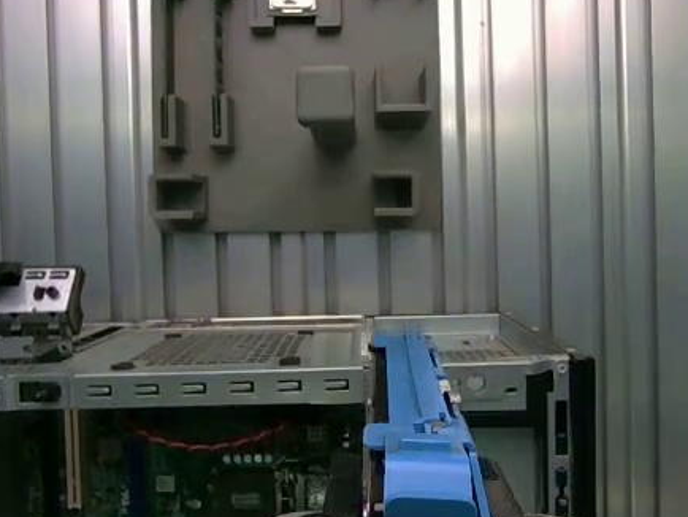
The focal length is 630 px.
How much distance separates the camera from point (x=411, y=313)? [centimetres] 45.8 centimetres
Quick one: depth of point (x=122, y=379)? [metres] 0.294 metres
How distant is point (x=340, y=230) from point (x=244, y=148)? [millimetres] 90 millimetres
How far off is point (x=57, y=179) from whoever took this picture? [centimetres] 46.5 centimetres
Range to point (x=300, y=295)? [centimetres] 46.0 centimetres
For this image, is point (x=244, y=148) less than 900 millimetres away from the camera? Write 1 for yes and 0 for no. 1
